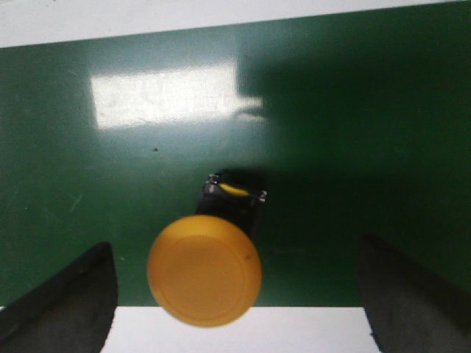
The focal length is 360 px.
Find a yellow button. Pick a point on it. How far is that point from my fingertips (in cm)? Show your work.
Where the fingertips would meet: pixel (242, 267), depth ≈ 11.7 cm
Yellow button: pixel (204, 268), depth ≈ 12.6 cm
Ahead = object depth - fingertip depth = 12.6 - 11.7 = 0.9 cm
Right of the fingertips ≈ -1.3 cm
Down from the fingertips ≈ 0.3 cm
Straight-line distance = √(ahead² + right² + down²) = √(0.9² + (-1.3)² + 0.3²) = 1.6 cm
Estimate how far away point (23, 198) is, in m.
0.203
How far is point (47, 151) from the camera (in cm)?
19.6
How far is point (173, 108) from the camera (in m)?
0.180
